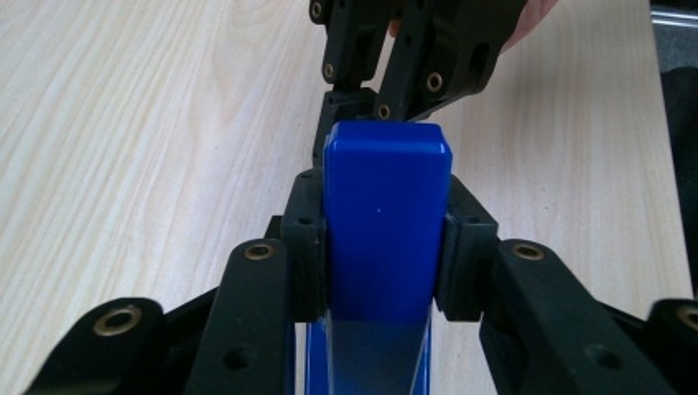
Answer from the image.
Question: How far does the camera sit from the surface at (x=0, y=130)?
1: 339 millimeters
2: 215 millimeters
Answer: 2

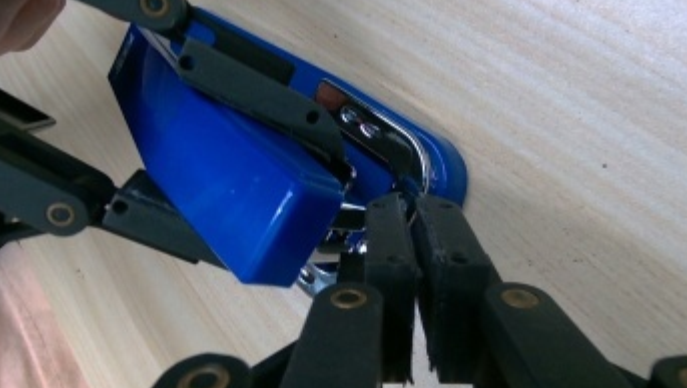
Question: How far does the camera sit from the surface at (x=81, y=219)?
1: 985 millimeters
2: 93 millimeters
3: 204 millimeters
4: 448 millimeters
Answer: 2

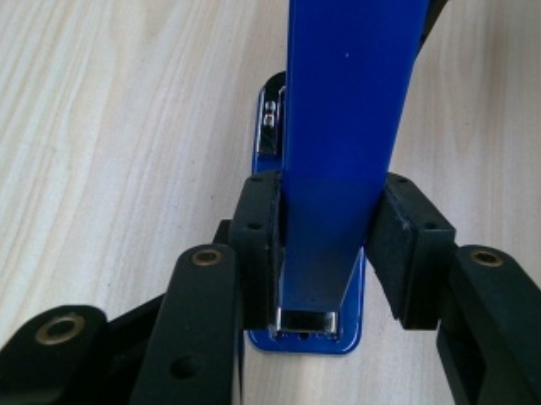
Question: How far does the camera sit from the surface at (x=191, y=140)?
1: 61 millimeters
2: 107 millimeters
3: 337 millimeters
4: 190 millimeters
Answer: 4

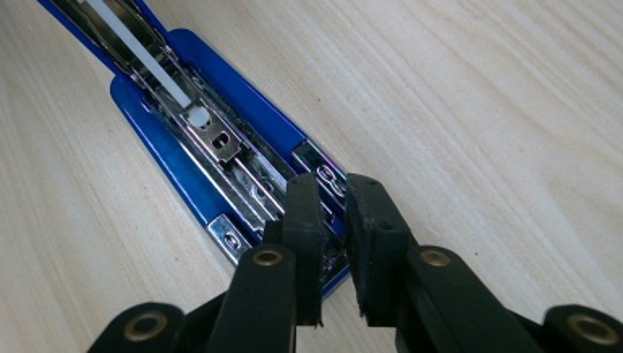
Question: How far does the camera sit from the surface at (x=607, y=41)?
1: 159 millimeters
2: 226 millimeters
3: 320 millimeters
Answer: 1

